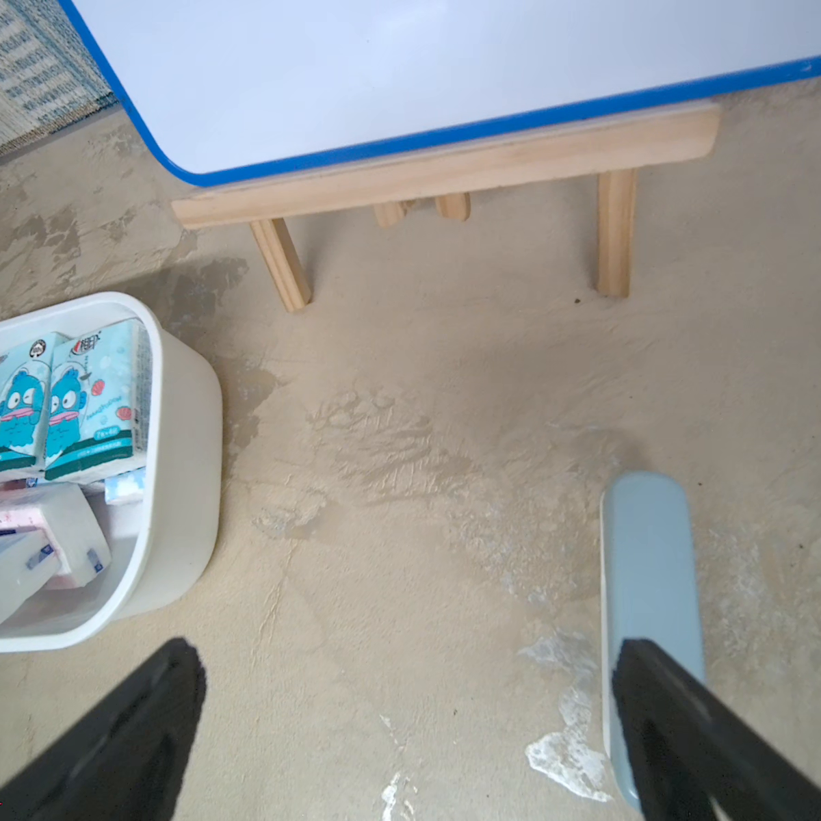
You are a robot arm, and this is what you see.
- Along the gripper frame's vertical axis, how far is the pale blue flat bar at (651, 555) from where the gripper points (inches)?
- down by 1.3 inches
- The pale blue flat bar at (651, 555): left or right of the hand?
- right
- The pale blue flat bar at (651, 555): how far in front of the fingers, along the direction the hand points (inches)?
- about 2.6 inches
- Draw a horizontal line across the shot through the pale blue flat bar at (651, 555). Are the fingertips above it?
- no
